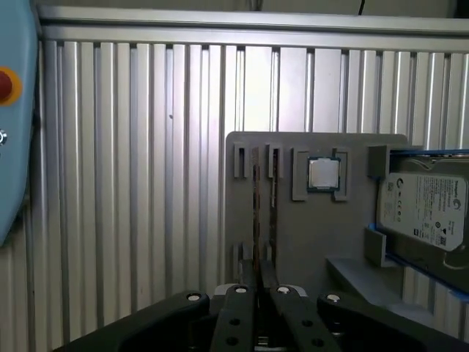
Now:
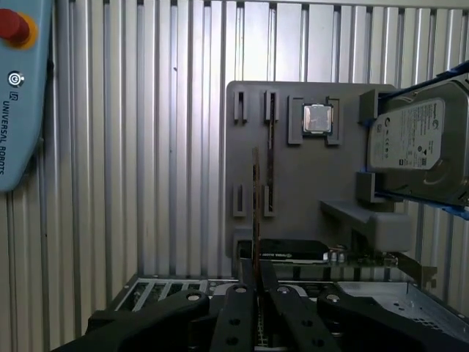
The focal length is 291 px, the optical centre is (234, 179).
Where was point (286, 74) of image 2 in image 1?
[290, 121]
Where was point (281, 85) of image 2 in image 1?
[284, 136]
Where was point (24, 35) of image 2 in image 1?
[7, 91]
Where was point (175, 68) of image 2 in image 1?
[171, 116]
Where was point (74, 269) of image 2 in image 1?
[64, 329]
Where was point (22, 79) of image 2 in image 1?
[4, 136]
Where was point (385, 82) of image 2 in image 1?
[396, 131]
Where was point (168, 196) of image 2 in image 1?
[163, 253]
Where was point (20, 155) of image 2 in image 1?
[4, 217]
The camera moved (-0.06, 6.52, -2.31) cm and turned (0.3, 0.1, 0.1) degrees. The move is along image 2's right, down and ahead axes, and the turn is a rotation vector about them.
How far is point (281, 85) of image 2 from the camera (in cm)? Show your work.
Match in image 1: (284, 136)
Lens distortion: small
Corrected for the turn = (284, 136) rotated by (-0.3, -0.1, -0.1) degrees = (283, 137)
Shift in y = 137 - 85 = 52 px
Pixels from centre = 137 - 179 = -42 px
Depth = (focal length × move down - pixels from centre × move ahead) / shift = (291 × 6.52 - (-42) × (-2.31)) / 52 = (1897.32 - 97.02) / 52 = 1800.3 / 52 = 34.6 cm
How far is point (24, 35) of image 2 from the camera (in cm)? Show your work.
Match in image 1: (7, 91)
Lens distortion: small
Corrected for the turn = (7, 91) rotated by (-0.3, -0.1, -0.1) degrees = (6, 93)
Shift in y = 93 - 35 = 58 px
Pixels from centre = 93 - 179 = -86 px
Depth = (focal length × move down - pixels from centre × move ahead) / shift = (291 × 6.52 - (-86) × (-2.31)) / 58 = (1897.32 - 198.66) / 58 = 1698.66 / 58 = 29.3 cm
